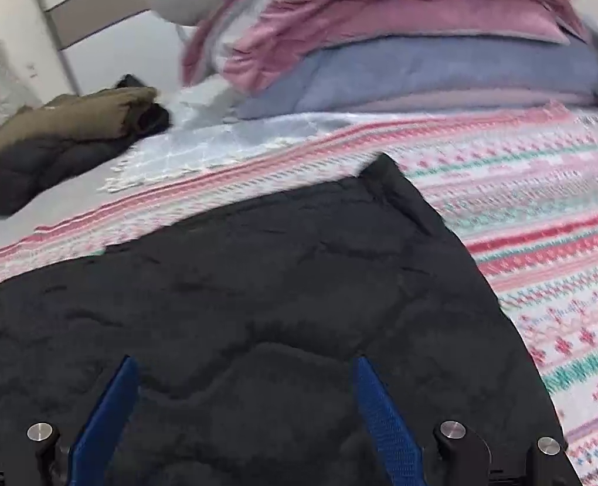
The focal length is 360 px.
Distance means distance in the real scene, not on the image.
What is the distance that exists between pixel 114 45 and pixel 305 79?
1673mm

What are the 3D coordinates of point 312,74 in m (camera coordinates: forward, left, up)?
(0.587, -0.031, 0.297)

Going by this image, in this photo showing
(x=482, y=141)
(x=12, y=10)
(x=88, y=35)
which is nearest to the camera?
(x=482, y=141)

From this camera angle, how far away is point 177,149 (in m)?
0.680

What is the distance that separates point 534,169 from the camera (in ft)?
1.314

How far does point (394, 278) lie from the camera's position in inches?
10.58

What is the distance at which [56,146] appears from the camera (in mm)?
720

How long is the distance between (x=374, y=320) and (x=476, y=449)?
178mm

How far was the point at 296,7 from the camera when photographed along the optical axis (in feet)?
1.669

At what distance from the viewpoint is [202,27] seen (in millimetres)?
585

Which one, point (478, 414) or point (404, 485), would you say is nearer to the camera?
point (404, 485)

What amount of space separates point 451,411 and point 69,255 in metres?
0.527

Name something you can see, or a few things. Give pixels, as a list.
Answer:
- patterned bedspread [597,261]

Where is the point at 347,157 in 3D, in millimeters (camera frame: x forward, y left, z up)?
(508, -73, 122)

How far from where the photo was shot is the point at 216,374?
0.230 meters

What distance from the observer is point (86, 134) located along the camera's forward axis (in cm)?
73.8

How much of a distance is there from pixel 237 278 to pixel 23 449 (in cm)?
25.1

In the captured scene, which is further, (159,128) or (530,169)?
(159,128)
